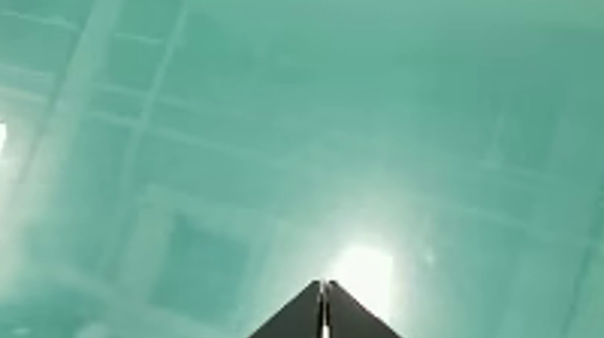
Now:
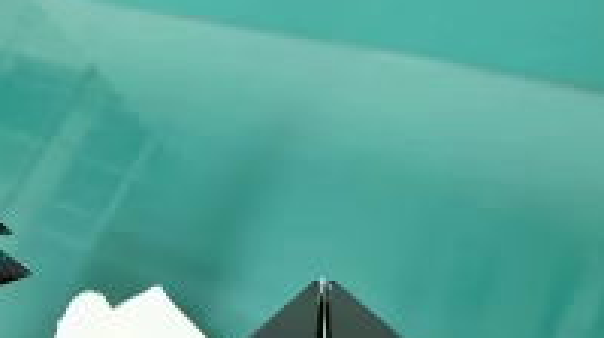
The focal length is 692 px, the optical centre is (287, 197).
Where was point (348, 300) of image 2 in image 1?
on the gripper
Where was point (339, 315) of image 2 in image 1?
on the gripper
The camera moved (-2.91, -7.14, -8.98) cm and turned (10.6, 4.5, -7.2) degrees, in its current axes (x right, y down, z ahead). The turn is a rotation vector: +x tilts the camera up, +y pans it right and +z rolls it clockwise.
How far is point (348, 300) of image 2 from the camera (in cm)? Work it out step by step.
In image 1: it moves with the camera, so can't triangulate
Estimated depth ≈ 15.7 cm
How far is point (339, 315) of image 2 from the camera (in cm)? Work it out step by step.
In image 1: it moves with the camera, so can't triangulate
Estimated depth ≈ 14.7 cm
